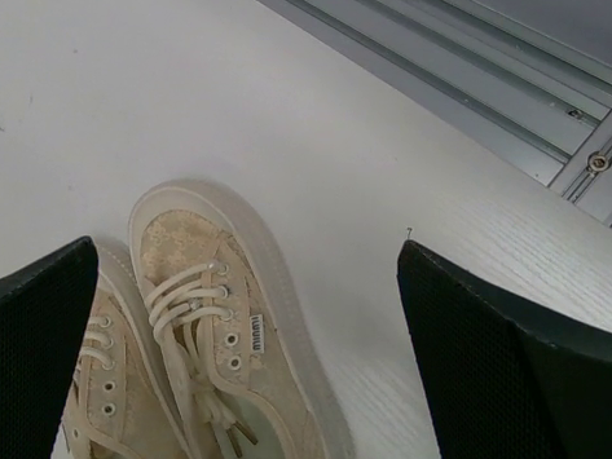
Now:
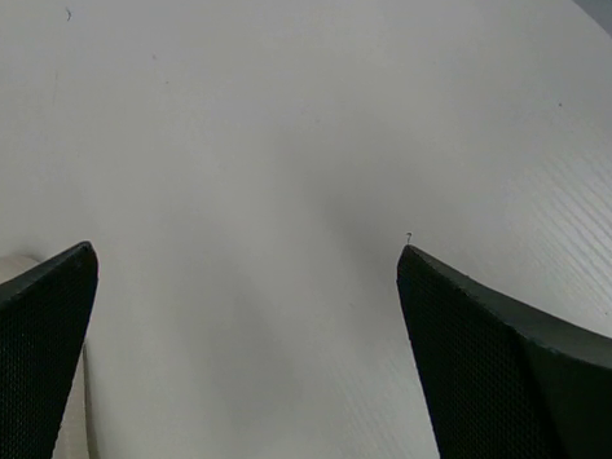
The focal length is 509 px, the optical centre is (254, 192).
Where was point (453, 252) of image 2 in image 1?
[352, 299]
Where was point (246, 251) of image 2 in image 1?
hidden
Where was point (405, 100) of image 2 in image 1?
[286, 184]
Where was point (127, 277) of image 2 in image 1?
hidden
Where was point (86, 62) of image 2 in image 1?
[8, 209]
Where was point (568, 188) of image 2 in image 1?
[422, 225]
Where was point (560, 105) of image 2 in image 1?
[400, 164]
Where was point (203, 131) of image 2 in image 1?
[126, 246]
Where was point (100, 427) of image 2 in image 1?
out of view
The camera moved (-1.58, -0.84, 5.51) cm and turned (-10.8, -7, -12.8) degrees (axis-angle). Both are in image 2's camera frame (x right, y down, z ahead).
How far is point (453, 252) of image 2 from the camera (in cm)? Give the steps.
Same point in image 1: (352, 299)
Lens distortion: small
Corrected for the turn = (352, 299) rotated by (10.8, 7, 12.8) degrees = (399, 230)
Parallax in x = 399 - 453 = -54 px
Pixels from centre = 399 - 254 = 145 px
Depth = (focal length * move right - pixels from centre * move ahead) / parallax = (509 * (-1.58) - 145 * 5.51) / (-54) = (-804.22 - 798.95) / (-54) = -1603.17 / (-54) = 29.7 cm
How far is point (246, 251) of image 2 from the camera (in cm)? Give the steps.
Same point in image 1: hidden, so can't triangulate
Depth by eye: about 34.7 cm
